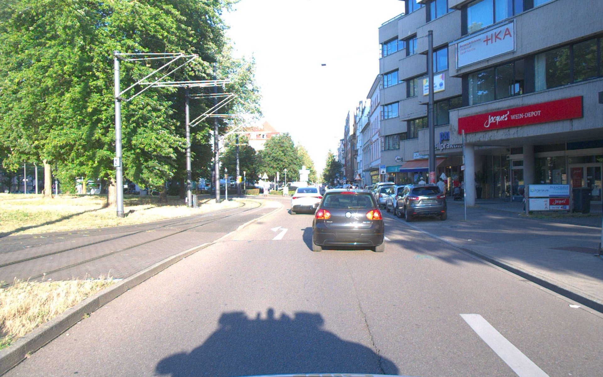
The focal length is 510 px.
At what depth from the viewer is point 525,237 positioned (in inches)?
575

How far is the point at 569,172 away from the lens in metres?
30.1

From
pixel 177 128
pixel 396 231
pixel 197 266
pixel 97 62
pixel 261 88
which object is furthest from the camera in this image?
pixel 261 88

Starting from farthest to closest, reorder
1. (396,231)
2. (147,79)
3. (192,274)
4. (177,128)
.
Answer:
(177,128) → (147,79) → (396,231) → (192,274)

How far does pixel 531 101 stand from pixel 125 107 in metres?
20.4

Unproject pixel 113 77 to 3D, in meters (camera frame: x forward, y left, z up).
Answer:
(24.05, 9.15, 4.88)

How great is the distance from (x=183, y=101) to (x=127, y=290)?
3285 cm

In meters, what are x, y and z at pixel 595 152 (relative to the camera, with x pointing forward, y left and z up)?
(28.38, -16.20, 1.74)

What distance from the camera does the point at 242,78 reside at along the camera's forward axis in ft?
199

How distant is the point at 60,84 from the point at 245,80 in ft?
125

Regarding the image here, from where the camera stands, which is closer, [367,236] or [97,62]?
[367,236]

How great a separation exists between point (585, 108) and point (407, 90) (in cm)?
2958

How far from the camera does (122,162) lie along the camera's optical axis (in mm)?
22709

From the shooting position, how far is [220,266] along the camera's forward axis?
395 inches

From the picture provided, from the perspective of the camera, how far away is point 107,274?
848 cm

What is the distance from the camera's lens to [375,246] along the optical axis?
11.3 m

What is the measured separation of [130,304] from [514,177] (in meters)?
38.2

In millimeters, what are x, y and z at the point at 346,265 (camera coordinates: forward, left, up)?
(10172, -798, -1533)

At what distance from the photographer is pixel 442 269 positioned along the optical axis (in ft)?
31.6

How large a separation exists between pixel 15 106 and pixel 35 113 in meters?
1.54

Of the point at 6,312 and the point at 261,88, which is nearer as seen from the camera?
the point at 6,312

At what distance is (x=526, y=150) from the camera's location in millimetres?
31981

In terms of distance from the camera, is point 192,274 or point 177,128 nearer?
point 192,274
